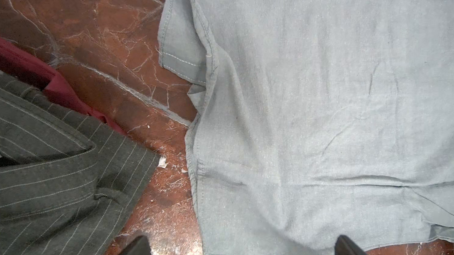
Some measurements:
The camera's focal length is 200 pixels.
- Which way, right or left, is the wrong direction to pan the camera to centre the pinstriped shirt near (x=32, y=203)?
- Right
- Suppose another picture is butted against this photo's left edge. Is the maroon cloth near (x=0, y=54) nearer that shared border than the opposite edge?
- Yes
